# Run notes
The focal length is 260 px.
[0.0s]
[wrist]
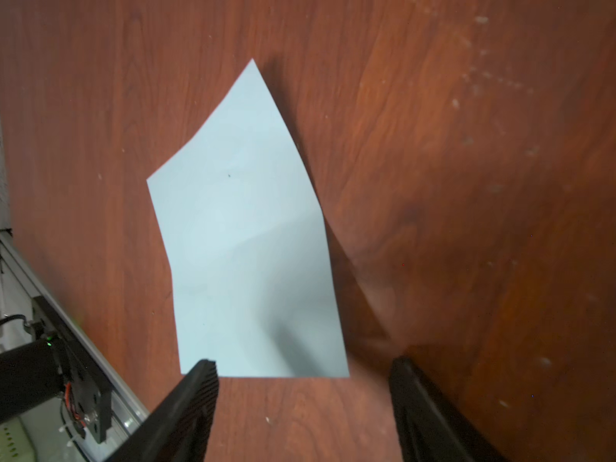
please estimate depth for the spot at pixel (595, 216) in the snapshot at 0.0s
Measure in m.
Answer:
0.064 m
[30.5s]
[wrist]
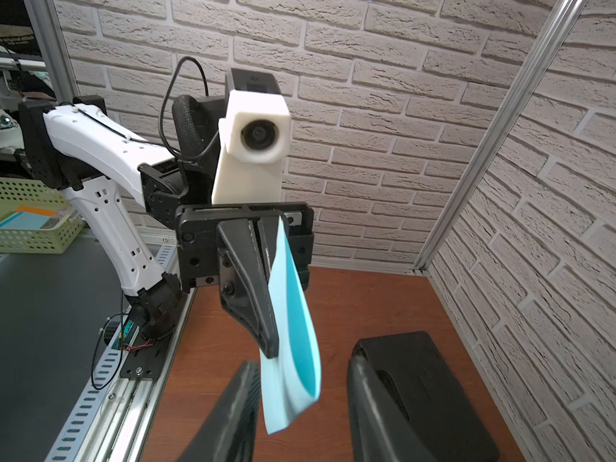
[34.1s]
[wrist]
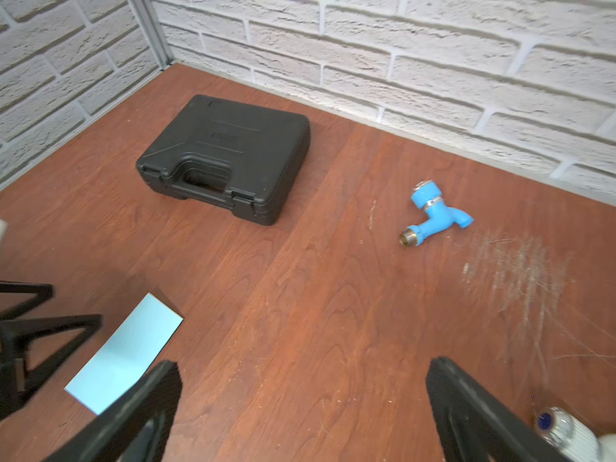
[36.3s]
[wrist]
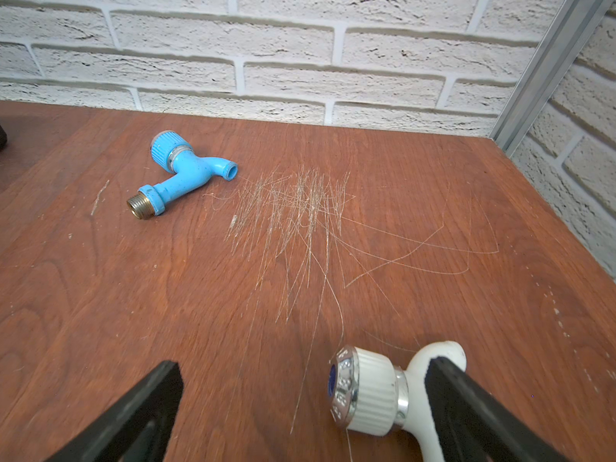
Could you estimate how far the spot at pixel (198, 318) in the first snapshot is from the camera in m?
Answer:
0.159 m
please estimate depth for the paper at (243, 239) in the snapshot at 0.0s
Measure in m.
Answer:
0.128 m
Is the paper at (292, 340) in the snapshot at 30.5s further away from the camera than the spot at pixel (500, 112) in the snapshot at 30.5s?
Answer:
No
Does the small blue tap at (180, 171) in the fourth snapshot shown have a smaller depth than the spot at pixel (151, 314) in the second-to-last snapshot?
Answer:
Yes
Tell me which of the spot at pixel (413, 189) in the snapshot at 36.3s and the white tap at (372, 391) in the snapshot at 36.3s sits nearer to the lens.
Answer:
The white tap at (372, 391) in the snapshot at 36.3s
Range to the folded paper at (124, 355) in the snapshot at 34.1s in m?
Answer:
0.322 m
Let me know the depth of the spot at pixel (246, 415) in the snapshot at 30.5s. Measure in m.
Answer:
0.082 m
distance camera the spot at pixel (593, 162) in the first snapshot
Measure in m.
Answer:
0.063 m
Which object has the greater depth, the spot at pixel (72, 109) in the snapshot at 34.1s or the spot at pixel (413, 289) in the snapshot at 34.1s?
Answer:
The spot at pixel (72, 109) in the snapshot at 34.1s
